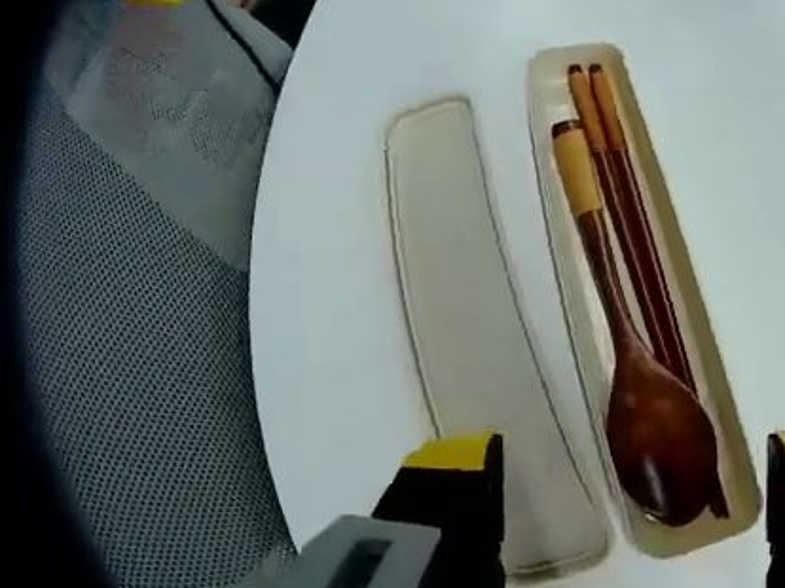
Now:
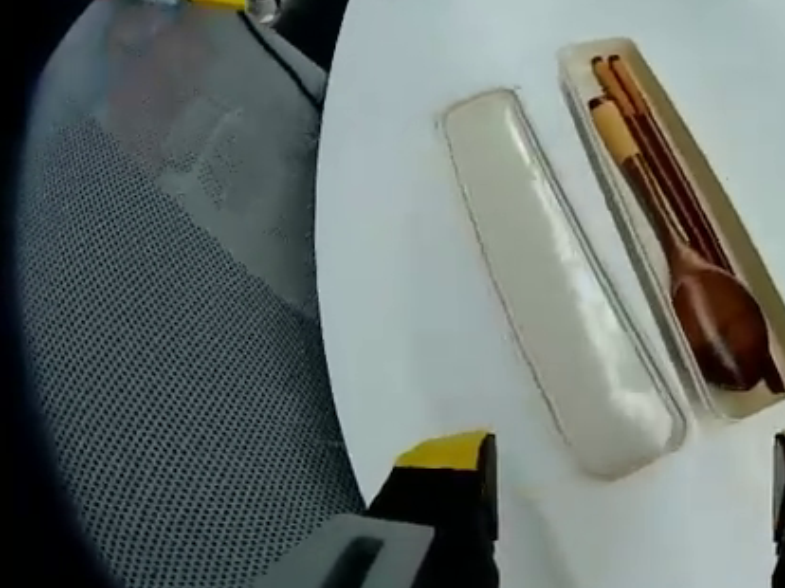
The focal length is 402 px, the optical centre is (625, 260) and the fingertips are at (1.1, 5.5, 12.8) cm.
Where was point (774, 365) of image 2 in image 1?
[720, 488]
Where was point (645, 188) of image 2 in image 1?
[602, 260]
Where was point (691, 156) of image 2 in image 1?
[663, 213]
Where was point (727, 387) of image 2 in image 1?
[655, 520]
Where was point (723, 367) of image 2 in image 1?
[653, 499]
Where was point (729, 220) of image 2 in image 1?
[693, 303]
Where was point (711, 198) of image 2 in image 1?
[679, 271]
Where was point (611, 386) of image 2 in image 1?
[530, 485]
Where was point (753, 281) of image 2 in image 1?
[709, 380]
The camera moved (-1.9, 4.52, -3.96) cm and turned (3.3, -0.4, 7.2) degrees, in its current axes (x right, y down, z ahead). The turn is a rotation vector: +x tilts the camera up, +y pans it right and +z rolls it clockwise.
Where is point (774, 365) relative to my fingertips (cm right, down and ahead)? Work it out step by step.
Match in image 1: (720, 488)
Lens distortion: too large to triangulate
Estimated depth ≈ 15.9 cm
Right of the camera ≈ 6.4 cm
Down from the camera ≈ 4.5 cm
From the fingertips = (right, down, depth) − fingertips = (6.4, 4.5, 15.9) − (1.1, 5.5, 12.8) = (5.3, -1.0, 3.1) cm
Between the fingers? no
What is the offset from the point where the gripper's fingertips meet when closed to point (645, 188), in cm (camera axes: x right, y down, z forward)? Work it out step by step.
Match in image 1: (602, 260)
Lens distortion: small
Without the rotation = (602, 260) rotated by (-3.3, 0.4, -7.2) degrees = (606, 286)
Shift in y = 286 − 188 = 98 px
Pixels from centre = 286 − 260 = 26 px
Depth = (focal length × move down − pixels from centre × move ahead) ÷ shift = (402 × 4.52 − 26 × (-3.96)) ÷ 98 = (1817.04 − (-102.96)) ÷ 98 = 1920 ÷ 98 = 19.6 cm
Right of the camera = (x − centre x) × depth ÷ focal length = (645 − 625) × 19.6 ÷ 402 = 1.0 cm
Down from the camera = (y − centre y) × depth ÷ focal length = (188 − 260) × 19.6 ÷ 402 = -3.5 cm
From the fingertips = (right, down, depth) − fingertips = (1.0, -3.5, 19.6) − (1.1, 5.5, 12.8) = (-0.1, -9.0, 6.8) cm
Between the fingers? no
